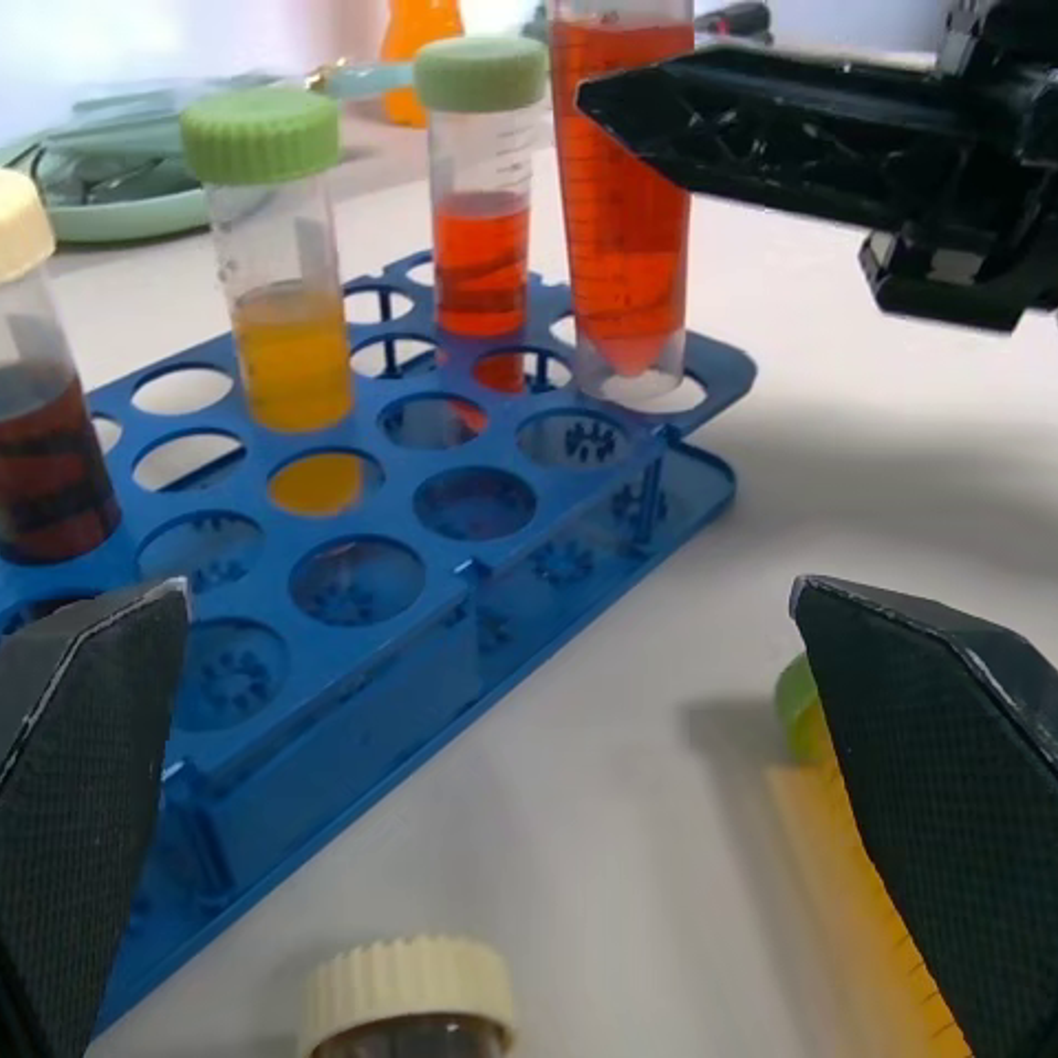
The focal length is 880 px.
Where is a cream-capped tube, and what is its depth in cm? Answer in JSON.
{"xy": [389, 1006], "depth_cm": 12.7}
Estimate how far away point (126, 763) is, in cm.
8.1
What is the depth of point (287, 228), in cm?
18.9
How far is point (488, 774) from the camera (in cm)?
19.8
